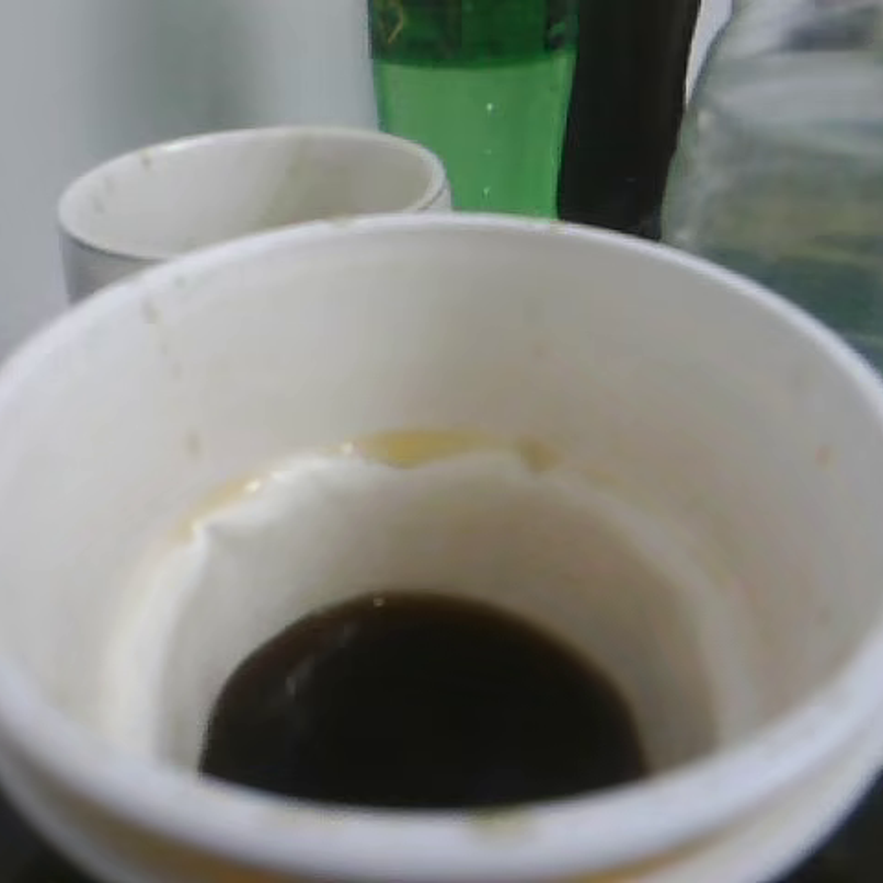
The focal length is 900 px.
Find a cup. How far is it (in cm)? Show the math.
Position in the image: (175, 197)
Edges: (62, 236), (421, 147)
Size in pixels = sqrt((421 - 62)^2 + (236 - 147)^2) = 370 px
Physical size: about 8.2 cm
Distance = focal length * physical size / size in pixels = 900 * 8.2 / 370 = 19.9 cm
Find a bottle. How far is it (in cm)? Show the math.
Position in the image: (473, 74)
Edges: (378, 108), (567, 108)
Size in pixels = 567 - 378 = 189 px
Physical size: about 5.4 cm
Distance = focal length * physical size / size in pixels = 900 * 5.4 / 189 = 25.7 cm
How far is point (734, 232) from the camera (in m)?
0.13
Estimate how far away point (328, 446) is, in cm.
11.1
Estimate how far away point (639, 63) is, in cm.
32.1
